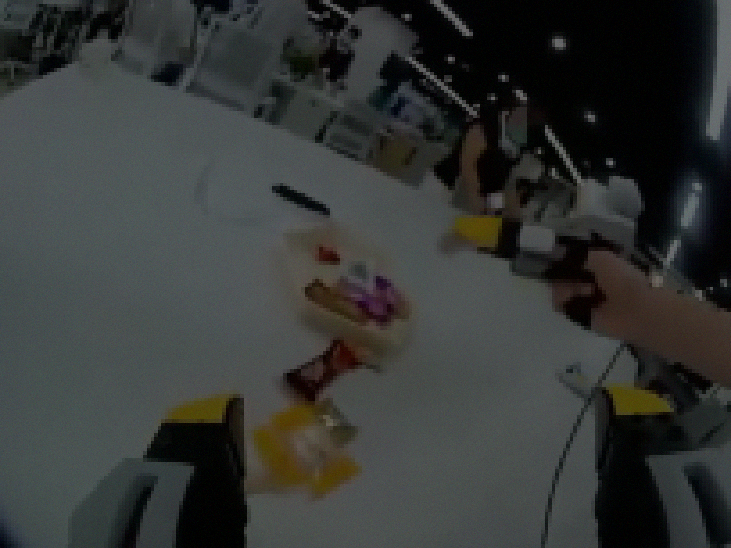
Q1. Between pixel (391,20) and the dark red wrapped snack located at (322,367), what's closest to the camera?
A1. the dark red wrapped snack located at (322,367)

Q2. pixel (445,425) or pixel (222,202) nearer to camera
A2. pixel (445,425)

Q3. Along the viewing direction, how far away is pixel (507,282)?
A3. about 922 mm

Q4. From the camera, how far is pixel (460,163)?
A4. about 1487 mm

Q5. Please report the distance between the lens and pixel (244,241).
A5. about 387 mm

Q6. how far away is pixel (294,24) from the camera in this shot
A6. about 1550 mm

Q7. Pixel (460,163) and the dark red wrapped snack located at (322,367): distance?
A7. about 1457 mm

